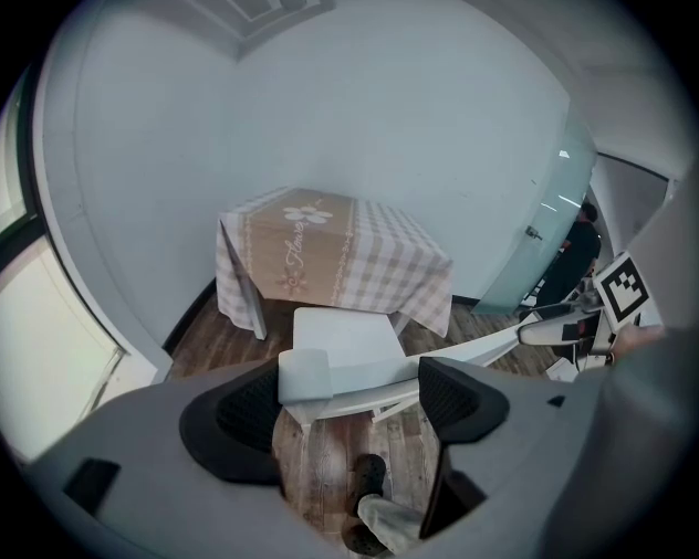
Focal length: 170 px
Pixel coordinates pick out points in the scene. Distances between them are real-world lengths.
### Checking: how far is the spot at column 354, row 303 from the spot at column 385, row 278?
15.3 centimetres.

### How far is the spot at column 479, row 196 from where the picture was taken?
96.6 centimetres.

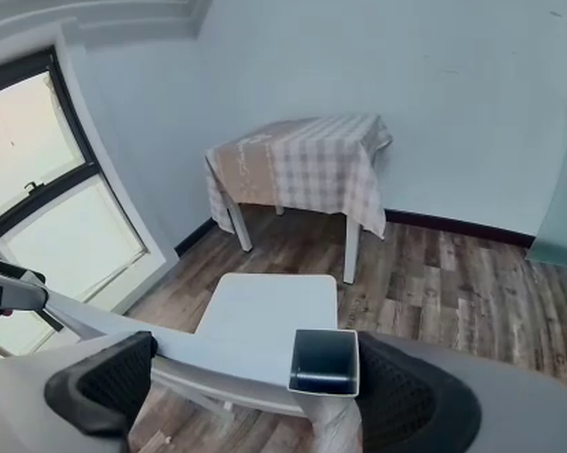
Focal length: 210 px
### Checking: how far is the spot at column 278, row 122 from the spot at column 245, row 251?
92.6 centimetres.

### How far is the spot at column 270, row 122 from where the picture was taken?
146.3 centimetres.

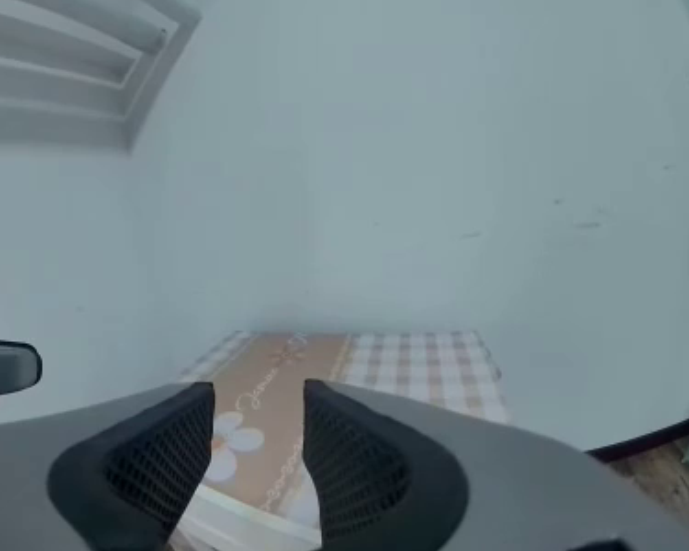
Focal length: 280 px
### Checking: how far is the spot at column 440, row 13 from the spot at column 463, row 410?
102.6 centimetres.

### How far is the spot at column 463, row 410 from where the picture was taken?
51.2 centimetres.

